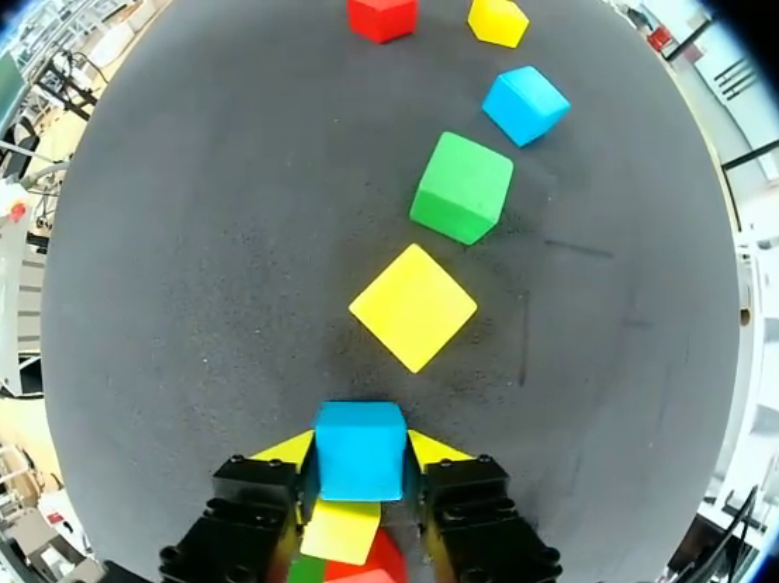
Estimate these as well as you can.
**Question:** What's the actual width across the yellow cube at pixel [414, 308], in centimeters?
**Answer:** about 2.9 cm

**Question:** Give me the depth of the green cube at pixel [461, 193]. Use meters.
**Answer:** about 0.090 m

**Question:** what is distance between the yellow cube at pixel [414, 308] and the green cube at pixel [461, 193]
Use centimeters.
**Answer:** about 4.3 cm

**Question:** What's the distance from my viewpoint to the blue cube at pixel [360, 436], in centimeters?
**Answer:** about 8.9 cm

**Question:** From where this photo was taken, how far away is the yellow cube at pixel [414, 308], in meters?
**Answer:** about 0.090 m

